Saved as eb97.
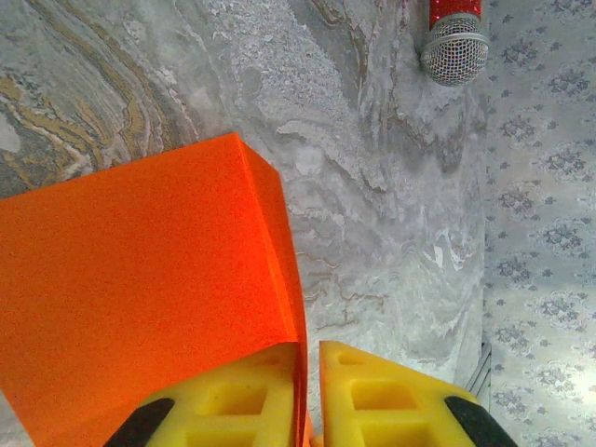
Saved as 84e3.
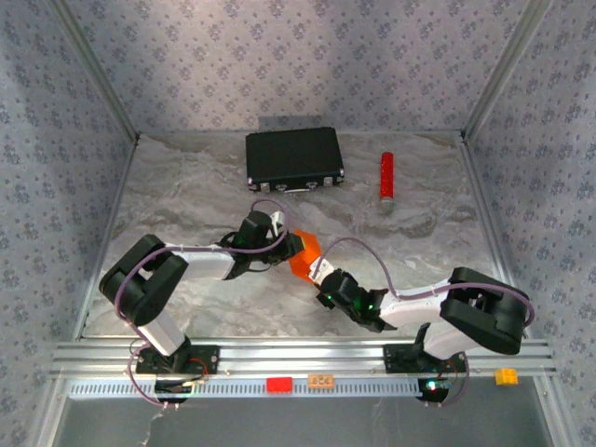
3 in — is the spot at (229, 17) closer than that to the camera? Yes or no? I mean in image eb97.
no
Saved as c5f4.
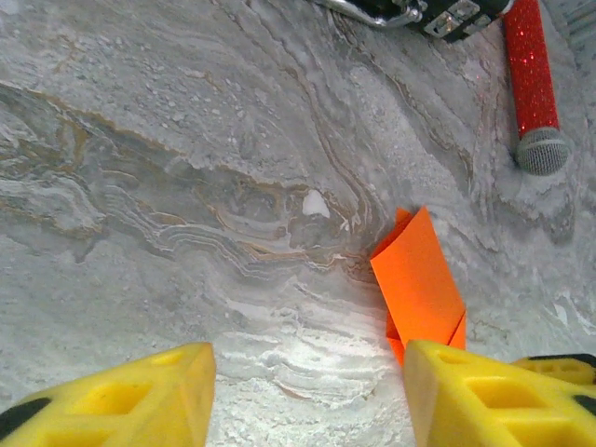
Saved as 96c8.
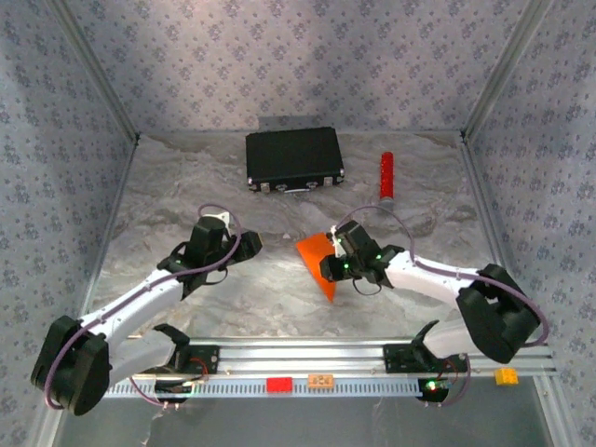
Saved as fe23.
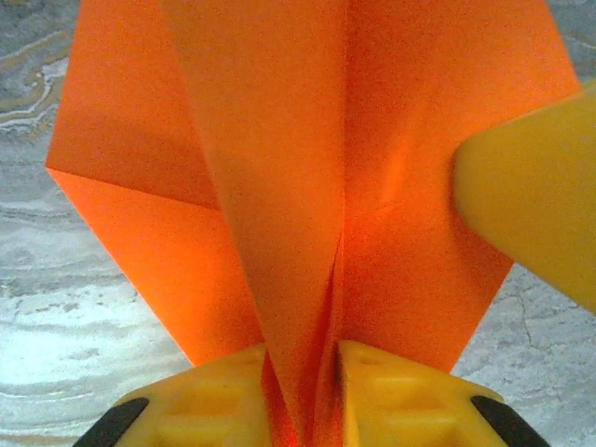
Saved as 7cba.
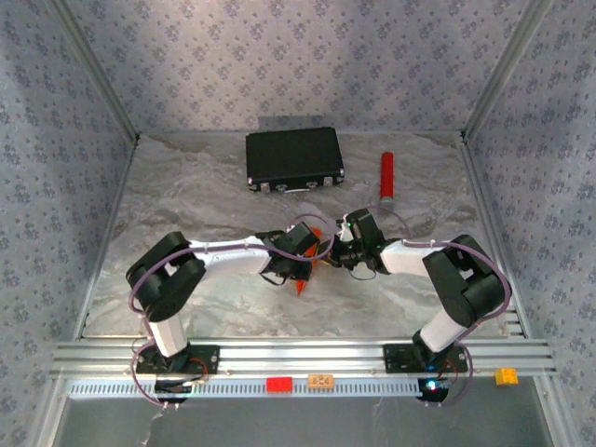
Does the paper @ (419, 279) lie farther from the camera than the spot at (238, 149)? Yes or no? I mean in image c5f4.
yes
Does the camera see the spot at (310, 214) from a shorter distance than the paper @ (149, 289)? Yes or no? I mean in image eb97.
no
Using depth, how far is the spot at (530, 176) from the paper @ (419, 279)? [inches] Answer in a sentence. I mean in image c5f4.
The spot at (530, 176) and the paper @ (419, 279) are 10.7 in apart.
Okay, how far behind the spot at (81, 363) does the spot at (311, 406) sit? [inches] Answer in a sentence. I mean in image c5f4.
The additional distance from the camera to the spot at (311, 406), beyond the spot at (81, 363), is 2.3 in.
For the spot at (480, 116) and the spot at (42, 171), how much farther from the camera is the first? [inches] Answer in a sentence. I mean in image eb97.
With the spot at (42, 171) set to zero depth, the spot at (480, 116) sits at 15.8 in.
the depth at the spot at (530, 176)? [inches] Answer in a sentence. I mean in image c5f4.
Along the camera's viewing axis, the spot at (530, 176) is 17.3 in out.
